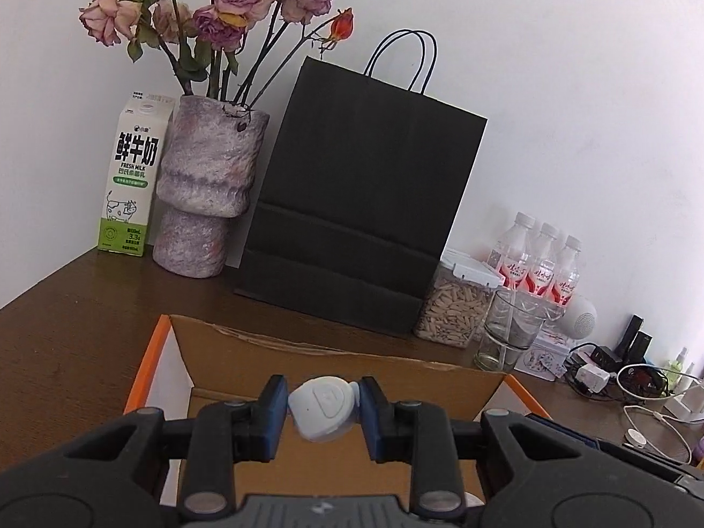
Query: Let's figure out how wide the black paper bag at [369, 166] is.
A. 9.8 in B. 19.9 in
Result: A
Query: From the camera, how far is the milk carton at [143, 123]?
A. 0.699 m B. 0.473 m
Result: B
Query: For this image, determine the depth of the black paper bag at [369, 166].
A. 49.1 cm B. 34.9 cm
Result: A
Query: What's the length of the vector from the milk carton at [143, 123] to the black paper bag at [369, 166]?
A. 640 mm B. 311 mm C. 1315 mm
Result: B
